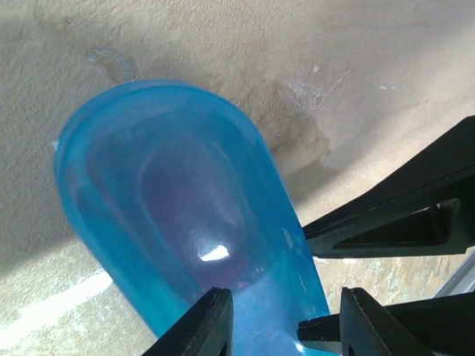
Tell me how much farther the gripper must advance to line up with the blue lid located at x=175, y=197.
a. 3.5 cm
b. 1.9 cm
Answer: a
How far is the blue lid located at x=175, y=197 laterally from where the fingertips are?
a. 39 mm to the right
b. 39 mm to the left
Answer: b
